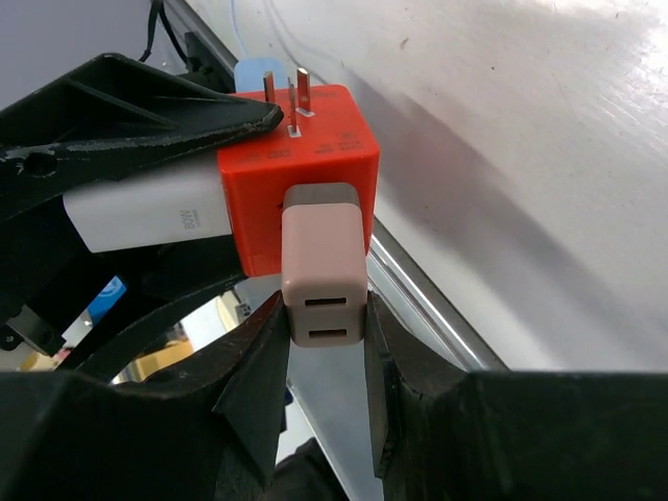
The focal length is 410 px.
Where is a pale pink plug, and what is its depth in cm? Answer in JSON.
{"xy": [326, 271], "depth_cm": 11.9}
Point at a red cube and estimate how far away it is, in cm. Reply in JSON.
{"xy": [303, 157], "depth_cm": 14.6}
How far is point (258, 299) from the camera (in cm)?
71.3
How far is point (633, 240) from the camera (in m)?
0.13
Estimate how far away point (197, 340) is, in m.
2.51
